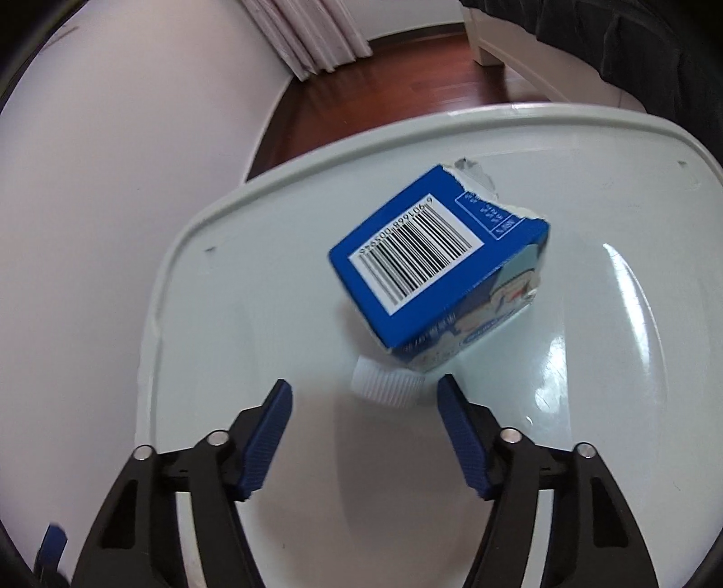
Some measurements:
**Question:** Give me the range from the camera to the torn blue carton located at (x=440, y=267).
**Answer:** Somewhere near 8.4 centimetres.

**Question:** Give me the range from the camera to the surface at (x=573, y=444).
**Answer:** Somewhere near 8.8 centimetres.

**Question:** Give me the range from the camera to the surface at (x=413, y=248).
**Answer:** Somewhere near 9.0 centimetres.

